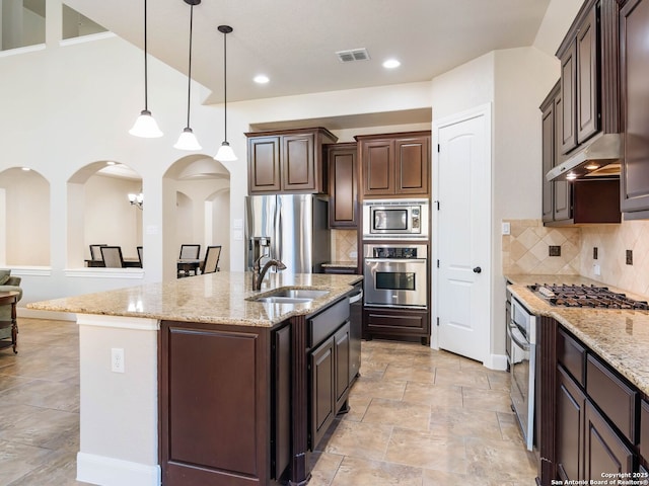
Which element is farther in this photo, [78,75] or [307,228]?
[78,75]

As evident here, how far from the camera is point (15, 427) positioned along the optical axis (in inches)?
104

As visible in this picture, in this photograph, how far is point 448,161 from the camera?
13.8 ft

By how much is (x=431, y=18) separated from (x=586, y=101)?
1636 mm

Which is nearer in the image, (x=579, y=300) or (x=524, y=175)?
(x=579, y=300)

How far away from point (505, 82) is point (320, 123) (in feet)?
7.44

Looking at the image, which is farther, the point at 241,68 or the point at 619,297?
the point at 241,68

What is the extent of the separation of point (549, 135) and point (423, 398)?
7.84 ft

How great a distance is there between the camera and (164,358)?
190cm

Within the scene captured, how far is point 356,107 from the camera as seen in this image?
4754 millimetres

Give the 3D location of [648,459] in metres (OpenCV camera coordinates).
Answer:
(0.83, 0.56, 1.01)

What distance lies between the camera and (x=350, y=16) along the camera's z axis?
3.15 m

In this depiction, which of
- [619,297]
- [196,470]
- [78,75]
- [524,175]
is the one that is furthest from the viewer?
[78,75]

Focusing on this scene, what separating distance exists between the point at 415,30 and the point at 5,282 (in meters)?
5.60

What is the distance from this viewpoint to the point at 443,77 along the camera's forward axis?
427 cm

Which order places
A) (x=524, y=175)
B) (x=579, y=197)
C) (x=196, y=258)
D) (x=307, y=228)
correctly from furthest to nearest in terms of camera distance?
(x=196, y=258) > (x=307, y=228) > (x=524, y=175) > (x=579, y=197)

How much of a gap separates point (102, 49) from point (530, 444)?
23.1 ft

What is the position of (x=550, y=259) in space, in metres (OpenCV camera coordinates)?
(2.07, 0.15, 3.62)

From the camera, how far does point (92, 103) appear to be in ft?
19.4

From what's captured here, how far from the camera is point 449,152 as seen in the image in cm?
418

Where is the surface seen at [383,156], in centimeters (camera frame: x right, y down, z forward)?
(71, -103, 470)

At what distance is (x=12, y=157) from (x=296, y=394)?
6.76 metres

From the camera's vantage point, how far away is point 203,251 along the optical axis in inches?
418
